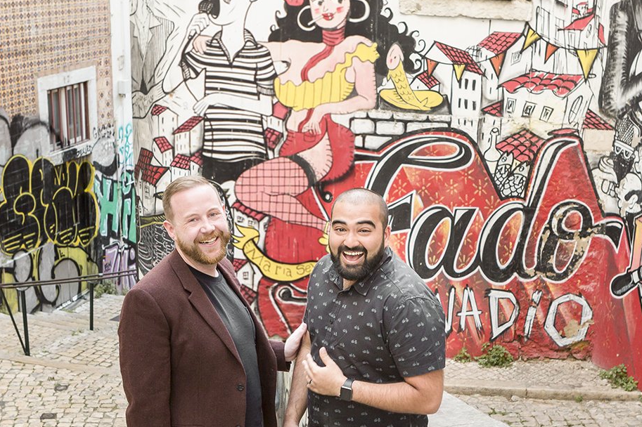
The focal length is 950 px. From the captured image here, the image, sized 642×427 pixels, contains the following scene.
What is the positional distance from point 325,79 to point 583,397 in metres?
3.87

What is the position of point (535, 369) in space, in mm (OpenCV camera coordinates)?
(2141, 1559, 9533)

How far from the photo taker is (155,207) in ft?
32.6

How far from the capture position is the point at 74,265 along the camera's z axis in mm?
15078

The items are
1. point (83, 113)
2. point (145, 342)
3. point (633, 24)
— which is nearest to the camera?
point (145, 342)

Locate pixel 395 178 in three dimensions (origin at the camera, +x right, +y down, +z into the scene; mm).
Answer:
(736, -351, 9419)

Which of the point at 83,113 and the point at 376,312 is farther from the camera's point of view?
the point at 83,113

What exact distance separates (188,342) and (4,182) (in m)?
10.7

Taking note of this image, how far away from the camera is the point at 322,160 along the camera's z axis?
30.8 ft

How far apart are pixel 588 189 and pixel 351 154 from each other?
2333 millimetres

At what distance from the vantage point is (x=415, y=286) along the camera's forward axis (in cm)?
309

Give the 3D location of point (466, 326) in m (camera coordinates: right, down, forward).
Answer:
(1.49, 1.16, 9.78)

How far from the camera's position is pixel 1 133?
12.7m

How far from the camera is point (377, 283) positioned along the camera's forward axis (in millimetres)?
3113

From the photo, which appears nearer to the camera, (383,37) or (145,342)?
(145,342)

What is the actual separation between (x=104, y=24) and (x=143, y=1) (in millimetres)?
5937

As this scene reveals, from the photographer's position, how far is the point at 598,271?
9.55 m

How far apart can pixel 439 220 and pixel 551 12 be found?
88.5 inches

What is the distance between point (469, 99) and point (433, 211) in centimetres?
116

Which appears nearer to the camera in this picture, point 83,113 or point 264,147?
point 264,147

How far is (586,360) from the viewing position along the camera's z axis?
968cm

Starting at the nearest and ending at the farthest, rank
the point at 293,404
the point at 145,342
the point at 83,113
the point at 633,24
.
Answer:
the point at 145,342, the point at 293,404, the point at 633,24, the point at 83,113

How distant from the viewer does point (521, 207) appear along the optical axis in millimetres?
9511
